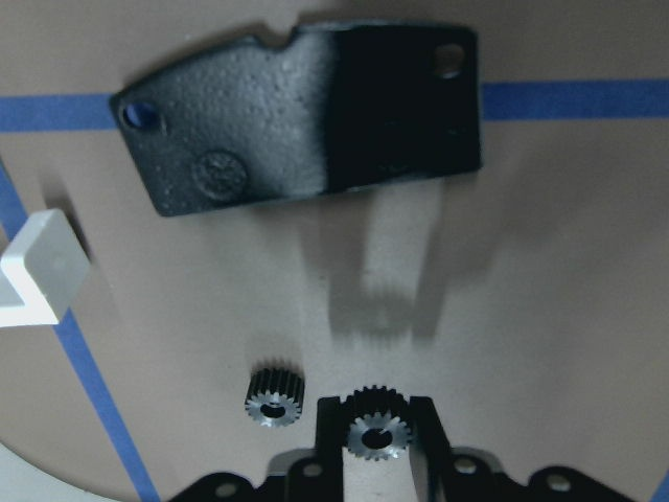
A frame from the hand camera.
Q1. Along the viewing direction, how far away is the flat black plate?
A1. 11.8 centimetres

Q2. Wider than 2.8 centimetres? I mean the flat black plate. Write 1 for yes and 0 for no.
A2. 1

Q3. longest dimension the flat black plate
A3. 8.8 centimetres

Q4. What's the camera's distance to the small dark bearing gear?
A4. 14.9 centimetres

